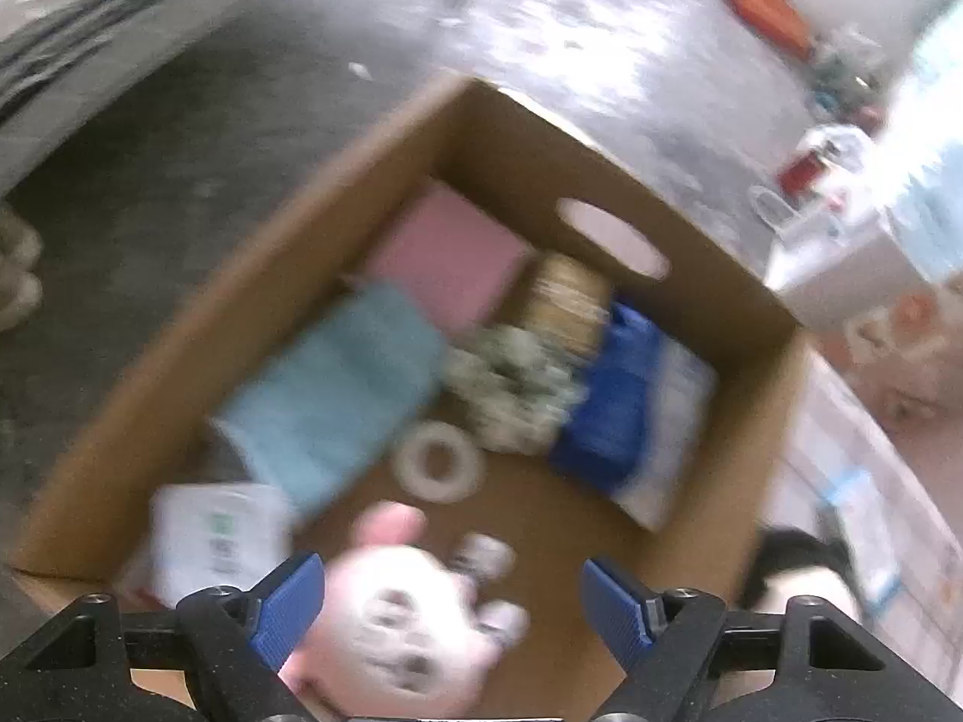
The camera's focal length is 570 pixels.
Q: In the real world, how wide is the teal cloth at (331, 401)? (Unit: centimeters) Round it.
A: Just about 8 cm.
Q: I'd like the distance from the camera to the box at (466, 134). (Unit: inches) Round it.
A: Close to 13 in.
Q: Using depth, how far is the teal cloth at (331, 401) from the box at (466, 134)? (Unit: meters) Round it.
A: Best guess: 0.20 m.
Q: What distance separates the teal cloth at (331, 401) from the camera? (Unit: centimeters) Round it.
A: I'd estimate 31 cm.
